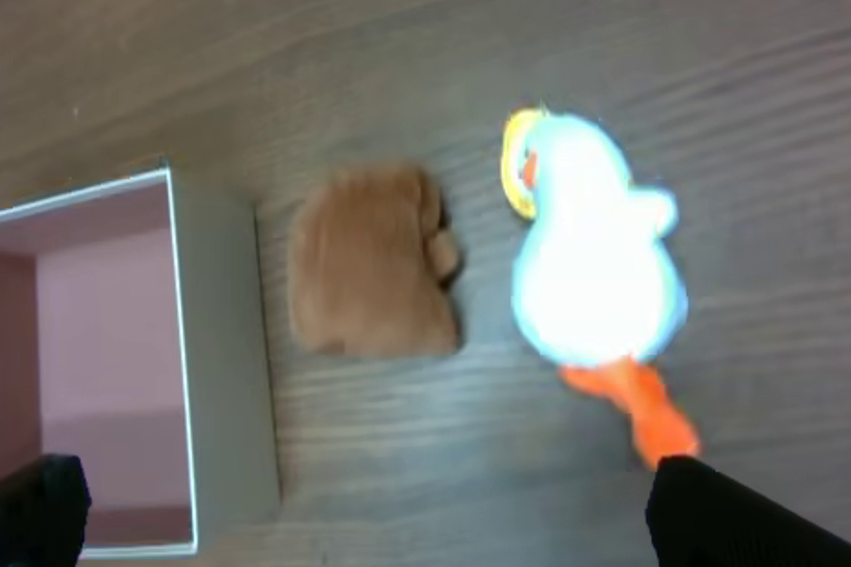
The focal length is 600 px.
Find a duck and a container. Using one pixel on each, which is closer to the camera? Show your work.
Duck: pixel (597, 289), depth ≈ 25.9 cm
Container: pixel (90, 344), depth ≈ 42.0 cm
Depths: 25.9 < 42.0
Closer: duck
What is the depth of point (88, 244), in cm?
42.5
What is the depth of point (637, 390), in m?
0.27
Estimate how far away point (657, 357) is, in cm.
30.6
